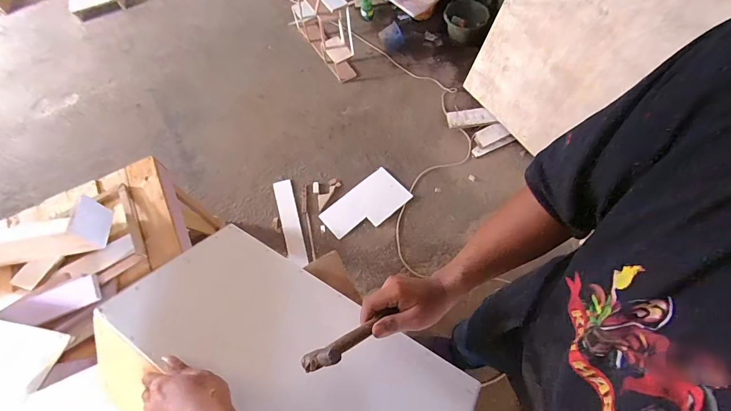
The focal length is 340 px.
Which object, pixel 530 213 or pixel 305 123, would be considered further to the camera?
pixel 305 123

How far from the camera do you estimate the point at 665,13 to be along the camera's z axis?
36.53 inches

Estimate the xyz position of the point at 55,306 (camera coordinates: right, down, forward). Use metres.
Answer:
(-0.774, 0.251, 0.856)

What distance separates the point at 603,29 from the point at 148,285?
1375mm

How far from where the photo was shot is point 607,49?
1.068 metres

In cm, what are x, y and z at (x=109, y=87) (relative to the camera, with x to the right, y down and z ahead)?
(-147.4, -68.2, 197.9)

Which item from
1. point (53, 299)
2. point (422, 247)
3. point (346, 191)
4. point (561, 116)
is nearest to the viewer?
point (53, 299)

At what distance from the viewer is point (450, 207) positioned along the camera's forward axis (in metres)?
1.568

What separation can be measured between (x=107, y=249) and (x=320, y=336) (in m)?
0.789

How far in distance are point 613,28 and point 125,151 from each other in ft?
7.193

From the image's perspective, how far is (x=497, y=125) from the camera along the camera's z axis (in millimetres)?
1656

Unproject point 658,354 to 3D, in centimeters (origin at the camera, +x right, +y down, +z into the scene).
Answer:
(23.2, 11.8, 27.1)

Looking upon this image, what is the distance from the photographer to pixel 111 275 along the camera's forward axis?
935 mm

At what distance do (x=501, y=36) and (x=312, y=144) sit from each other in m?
1.006

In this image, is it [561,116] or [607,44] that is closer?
[607,44]

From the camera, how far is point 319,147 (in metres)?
1.787

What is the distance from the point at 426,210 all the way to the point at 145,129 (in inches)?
61.92

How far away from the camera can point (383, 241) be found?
151.9cm

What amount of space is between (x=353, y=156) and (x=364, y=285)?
65.6 centimetres

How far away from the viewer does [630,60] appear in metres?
1.042

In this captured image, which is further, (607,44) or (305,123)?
(305,123)

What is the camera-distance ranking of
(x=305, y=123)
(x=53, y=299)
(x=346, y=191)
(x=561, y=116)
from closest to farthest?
(x=53, y=299) < (x=561, y=116) < (x=346, y=191) < (x=305, y=123)

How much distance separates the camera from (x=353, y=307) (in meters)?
0.556
